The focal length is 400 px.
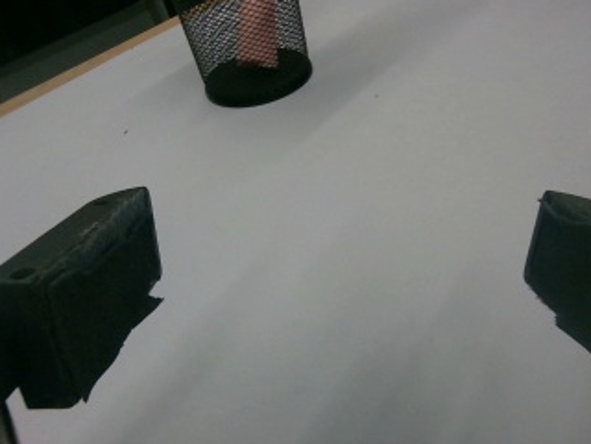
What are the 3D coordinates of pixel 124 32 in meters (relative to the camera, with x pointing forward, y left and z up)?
(1.674, 0.700, 0.779)

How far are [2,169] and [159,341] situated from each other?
21.7 cm

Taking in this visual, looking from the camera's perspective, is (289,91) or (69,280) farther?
(289,91)

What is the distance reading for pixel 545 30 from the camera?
0.281m

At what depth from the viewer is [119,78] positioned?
1.214 ft

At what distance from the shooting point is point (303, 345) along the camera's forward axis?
0.148 m

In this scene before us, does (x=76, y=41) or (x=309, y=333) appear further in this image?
(x=76, y=41)

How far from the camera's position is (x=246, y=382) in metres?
0.143

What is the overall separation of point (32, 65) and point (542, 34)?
67.23 inches

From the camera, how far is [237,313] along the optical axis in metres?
0.165

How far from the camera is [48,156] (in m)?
0.292

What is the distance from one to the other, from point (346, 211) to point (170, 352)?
9.8 centimetres

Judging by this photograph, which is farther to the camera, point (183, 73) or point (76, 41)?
point (76, 41)

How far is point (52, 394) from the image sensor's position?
0.069m

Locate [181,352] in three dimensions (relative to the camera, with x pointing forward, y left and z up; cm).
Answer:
(15.7, 4.4, -5.0)

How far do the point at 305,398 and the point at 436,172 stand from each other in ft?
0.414

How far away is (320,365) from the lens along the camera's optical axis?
14.2 cm
